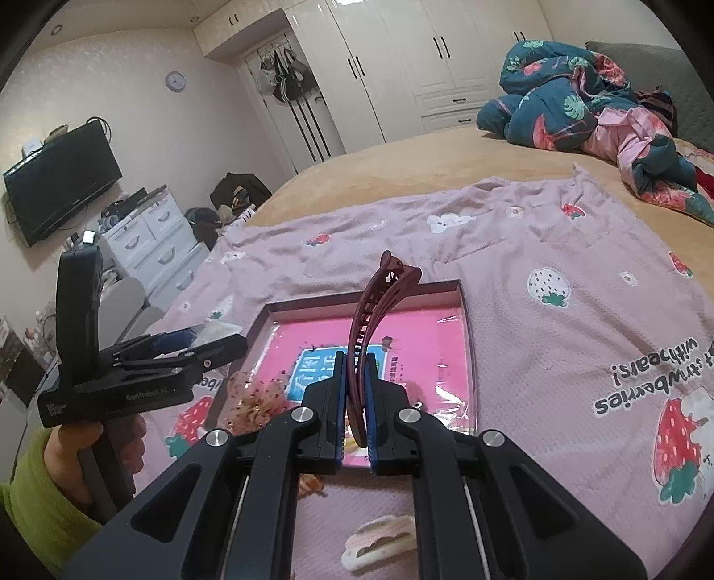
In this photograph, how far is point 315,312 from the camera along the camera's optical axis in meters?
0.41

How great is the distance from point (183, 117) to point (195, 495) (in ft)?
8.92

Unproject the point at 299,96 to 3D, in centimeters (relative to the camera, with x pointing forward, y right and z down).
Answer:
(249.6, -63.0, -225.0)

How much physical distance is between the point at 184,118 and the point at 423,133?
2187 mm

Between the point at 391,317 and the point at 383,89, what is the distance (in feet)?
8.05

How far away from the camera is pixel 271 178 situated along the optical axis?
2916mm

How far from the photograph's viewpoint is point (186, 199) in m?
1.80

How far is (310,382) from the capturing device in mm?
327

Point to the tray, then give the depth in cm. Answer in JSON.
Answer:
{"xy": [313, 304], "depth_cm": 40.9}

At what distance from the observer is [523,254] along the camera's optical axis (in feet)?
1.16

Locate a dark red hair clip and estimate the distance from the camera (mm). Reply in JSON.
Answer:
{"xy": [379, 295], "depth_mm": 138}

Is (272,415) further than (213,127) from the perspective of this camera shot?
No

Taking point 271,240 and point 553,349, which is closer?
point 553,349

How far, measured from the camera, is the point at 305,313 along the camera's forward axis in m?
0.42

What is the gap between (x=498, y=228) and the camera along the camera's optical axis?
0.43m

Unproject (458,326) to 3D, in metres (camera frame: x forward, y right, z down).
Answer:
(0.319, 0.129, 0.040)

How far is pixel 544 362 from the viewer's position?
22.7cm

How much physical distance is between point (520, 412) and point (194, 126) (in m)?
2.80

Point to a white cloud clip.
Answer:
[379, 542]

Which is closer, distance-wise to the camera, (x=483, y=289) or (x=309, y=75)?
(x=483, y=289)
